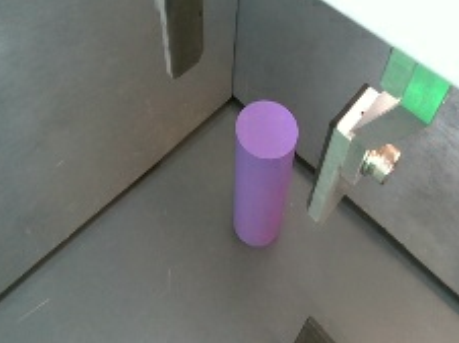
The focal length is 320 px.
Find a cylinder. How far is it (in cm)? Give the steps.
Pixel: (267, 132)
Opposite edges: (237, 172), (291, 174)
Apparent span = √((291 − 237)² + (174 − 172)²) = 54 px
Actual span ≈ 4.5 cm
Depth = focal length × actual span ÷ apparent span = 320 × 4.5 ÷ 54 = 26.7 cm
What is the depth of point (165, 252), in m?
0.315
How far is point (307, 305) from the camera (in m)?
0.291
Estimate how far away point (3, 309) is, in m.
0.287
